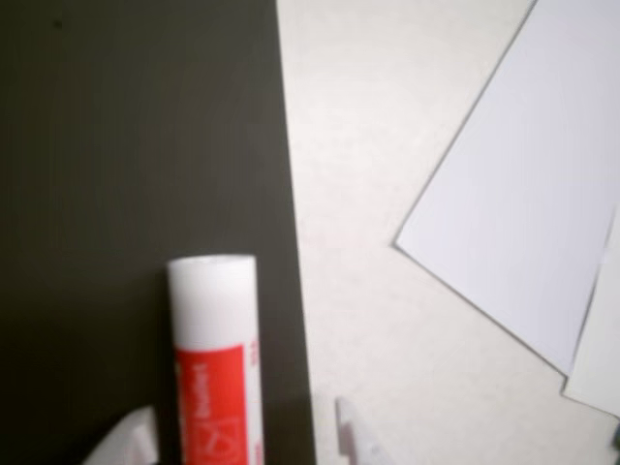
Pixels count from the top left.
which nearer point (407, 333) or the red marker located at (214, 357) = the red marker located at (214, 357)
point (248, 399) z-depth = 65 millimetres
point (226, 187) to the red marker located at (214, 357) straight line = 36 millimetres
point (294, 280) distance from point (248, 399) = 28 millimetres
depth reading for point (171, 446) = 79 millimetres
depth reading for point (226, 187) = 76 millimetres
